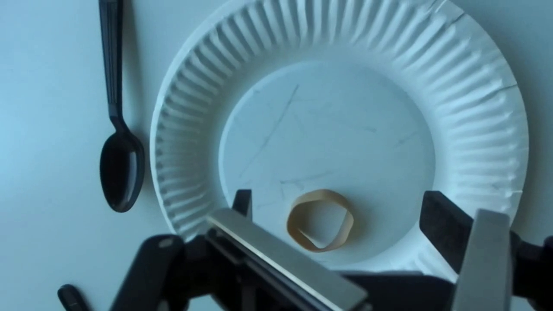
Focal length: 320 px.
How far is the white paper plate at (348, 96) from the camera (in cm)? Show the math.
True size ~ 22.1 cm
Opposite edges: (154, 114), (528, 147)
Size in pixels = sqrt((528 - 154)**2 + (147 - 114)**2) = 375 px
Depth = focal length * true size / size in pixels = 320 * 22.1 / 375 = 18.9 cm
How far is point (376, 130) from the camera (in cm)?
19.5
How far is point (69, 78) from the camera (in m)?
0.224
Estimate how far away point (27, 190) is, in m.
0.259
